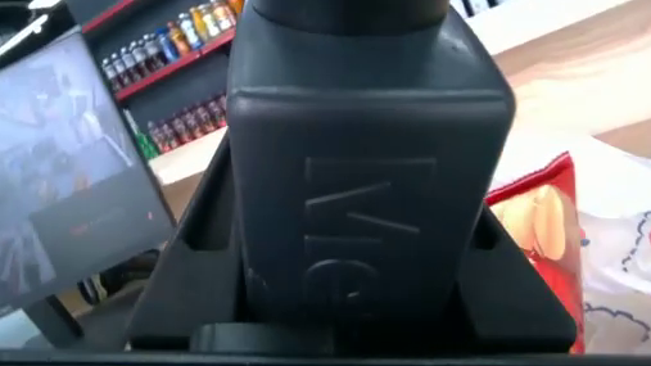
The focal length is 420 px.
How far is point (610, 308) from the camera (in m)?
0.258
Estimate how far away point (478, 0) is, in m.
1.560
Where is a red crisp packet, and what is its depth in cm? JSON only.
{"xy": [533, 204], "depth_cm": 20.5}
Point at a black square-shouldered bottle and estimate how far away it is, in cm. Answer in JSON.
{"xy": [370, 91], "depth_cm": 4.9}
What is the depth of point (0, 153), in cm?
50.8
